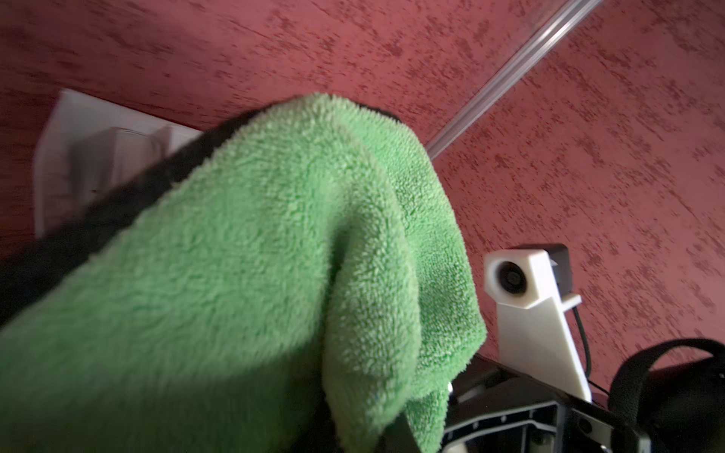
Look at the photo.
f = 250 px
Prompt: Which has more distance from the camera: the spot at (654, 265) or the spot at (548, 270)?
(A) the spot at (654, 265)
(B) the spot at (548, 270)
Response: A

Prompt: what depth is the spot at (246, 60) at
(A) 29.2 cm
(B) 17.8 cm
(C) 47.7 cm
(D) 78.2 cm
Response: A

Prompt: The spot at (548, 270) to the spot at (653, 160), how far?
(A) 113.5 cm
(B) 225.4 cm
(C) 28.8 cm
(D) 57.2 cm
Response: D

